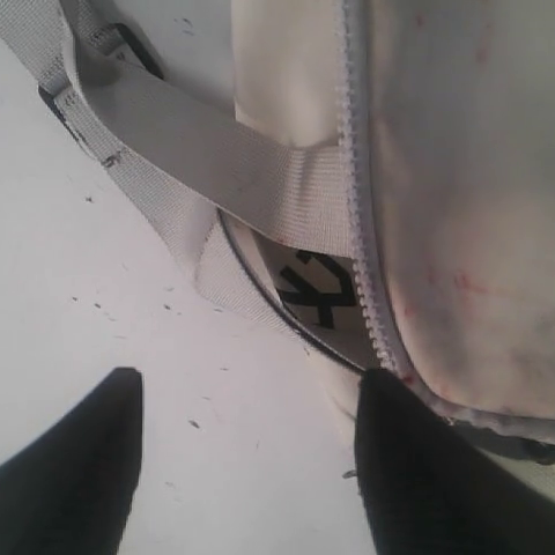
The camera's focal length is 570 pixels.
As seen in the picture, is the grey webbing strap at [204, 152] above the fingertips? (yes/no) Yes
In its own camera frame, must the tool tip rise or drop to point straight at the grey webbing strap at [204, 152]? up
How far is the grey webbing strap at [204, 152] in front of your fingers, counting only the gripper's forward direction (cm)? 12.7
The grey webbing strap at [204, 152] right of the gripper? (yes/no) No
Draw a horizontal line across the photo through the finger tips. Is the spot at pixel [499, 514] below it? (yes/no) Yes
